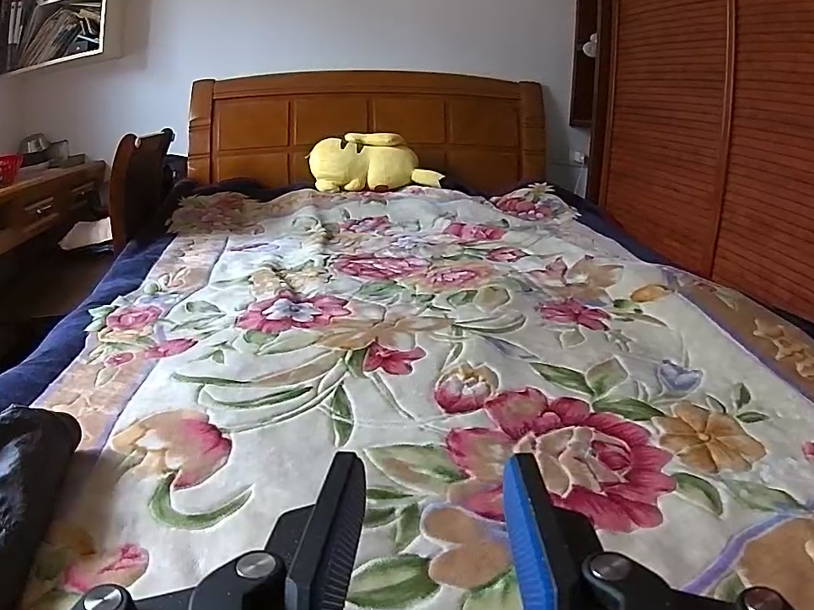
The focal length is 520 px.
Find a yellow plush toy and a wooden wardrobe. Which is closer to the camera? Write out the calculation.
Yellow plush toy: pixel (365, 161), depth ≈ 170.4 cm
Wooden wardrobe: pixel (786, 134), depth ≈ 91.0 cm
Compare the depths: 91.0 < 170.4
Closer: wooden wardrobe
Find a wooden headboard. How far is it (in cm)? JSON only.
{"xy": [478, 131], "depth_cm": 198.3}
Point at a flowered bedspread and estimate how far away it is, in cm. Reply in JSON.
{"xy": [436, 335], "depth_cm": 84.2}
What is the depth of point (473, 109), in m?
1.959
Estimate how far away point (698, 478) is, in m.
0.526
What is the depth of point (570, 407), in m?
0.669
